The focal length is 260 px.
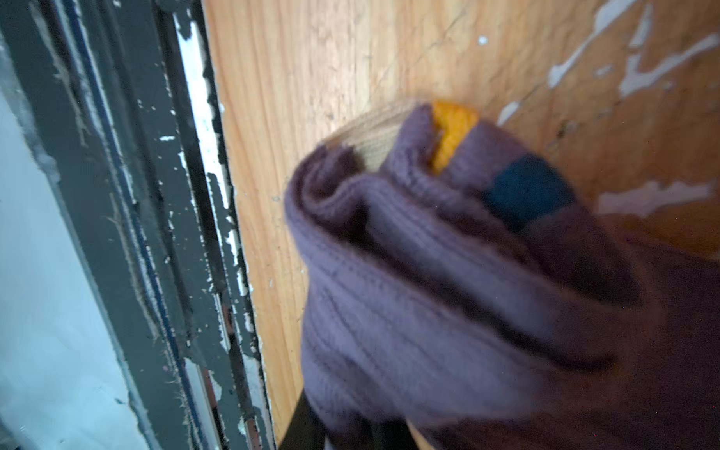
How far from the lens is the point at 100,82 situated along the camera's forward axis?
10.7 centimetres

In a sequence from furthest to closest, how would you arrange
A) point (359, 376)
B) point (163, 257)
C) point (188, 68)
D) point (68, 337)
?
point (68, 337), point (163, 257), point (188, 68), point (359, 376)

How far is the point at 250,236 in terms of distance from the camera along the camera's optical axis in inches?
4.25

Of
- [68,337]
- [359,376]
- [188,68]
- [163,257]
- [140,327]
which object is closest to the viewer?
[359,376]

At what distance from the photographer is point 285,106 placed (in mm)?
85

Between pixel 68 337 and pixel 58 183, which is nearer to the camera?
pixel 58 183

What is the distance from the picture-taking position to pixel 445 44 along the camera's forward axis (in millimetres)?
68

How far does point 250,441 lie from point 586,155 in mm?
218

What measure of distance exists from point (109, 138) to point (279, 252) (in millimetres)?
97

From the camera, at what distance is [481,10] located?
0.208ft

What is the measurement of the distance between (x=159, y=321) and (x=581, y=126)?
206 millimetres

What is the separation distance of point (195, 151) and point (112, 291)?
0.384 feet

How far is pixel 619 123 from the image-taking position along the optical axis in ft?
0.211

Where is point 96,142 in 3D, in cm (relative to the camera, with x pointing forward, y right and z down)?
(11.7, -12.7, -3.7)

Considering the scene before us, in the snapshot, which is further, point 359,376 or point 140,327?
point 140,327

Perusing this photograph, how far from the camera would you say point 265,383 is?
13.8cm

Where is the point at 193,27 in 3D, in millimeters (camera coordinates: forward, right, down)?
(88, -60, -66)

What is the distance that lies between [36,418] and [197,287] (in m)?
0.386

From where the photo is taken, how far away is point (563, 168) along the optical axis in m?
0.070

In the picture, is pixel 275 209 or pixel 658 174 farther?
pixel 275 209

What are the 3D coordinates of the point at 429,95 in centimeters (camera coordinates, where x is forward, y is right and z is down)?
(7.3, 1.9, -3.4)

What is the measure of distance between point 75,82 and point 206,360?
14.7cm

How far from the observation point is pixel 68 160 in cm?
12.7
